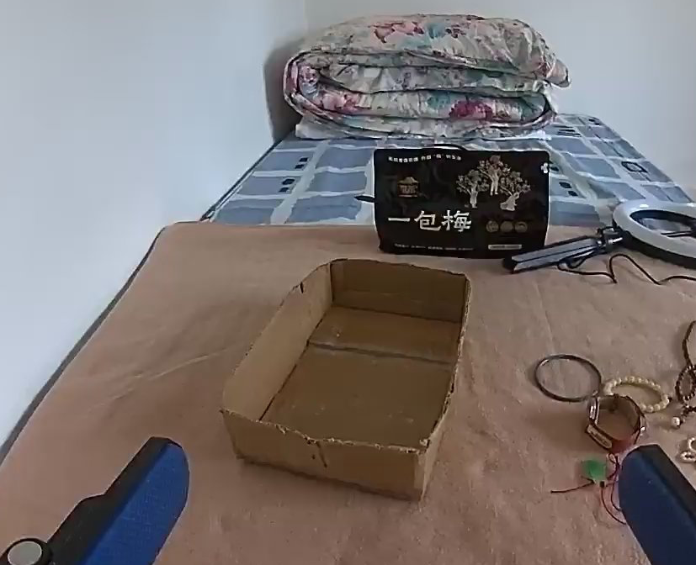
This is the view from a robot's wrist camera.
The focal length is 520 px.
Tell me if point (146, 53) is nearer to the camera than 1 m. Return a boolean. true
For point (45, 240) and point (464, 431), which is farther from the camera? point (45, 240)
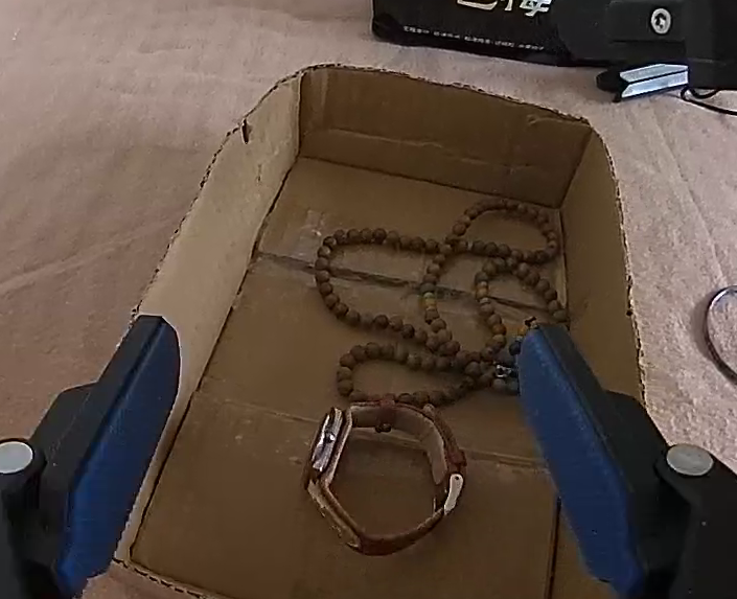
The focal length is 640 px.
Tell me if point (52, 224) is nearer to the camera than 0.1 m. Return a boolean. false
For point (4, 165) and point (36, 525), which is farther from the camera? point (4, 165)
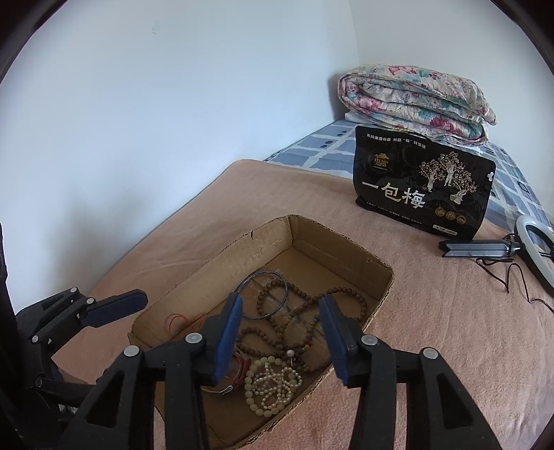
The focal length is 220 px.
Tell me if point (268, 81) is nearer to the camera than 0.29 m. Return a boolean. false
For point (132, 111) and point (176, 126), which is farther from the camera? point (176, 126)
